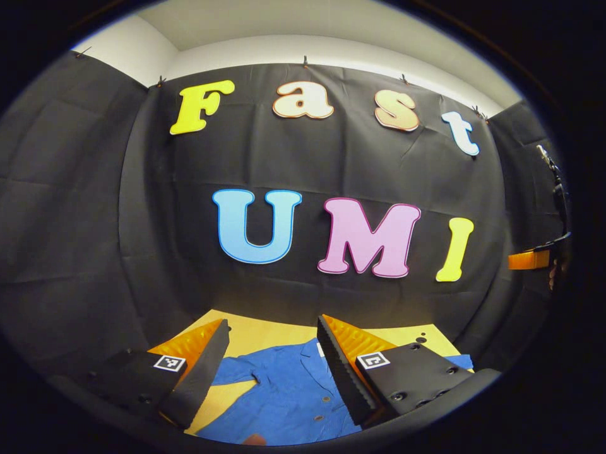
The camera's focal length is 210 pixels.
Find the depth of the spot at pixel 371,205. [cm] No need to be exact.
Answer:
Around 70 centimeters.
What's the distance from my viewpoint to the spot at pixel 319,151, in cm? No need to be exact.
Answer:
Around 69 centimeters.
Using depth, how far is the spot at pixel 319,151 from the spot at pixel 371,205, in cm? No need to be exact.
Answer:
Around 28 centimeters.
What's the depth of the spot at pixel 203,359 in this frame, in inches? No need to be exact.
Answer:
Around 3 inches.
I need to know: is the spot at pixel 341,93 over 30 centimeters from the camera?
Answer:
Yes.
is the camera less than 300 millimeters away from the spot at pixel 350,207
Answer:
No.
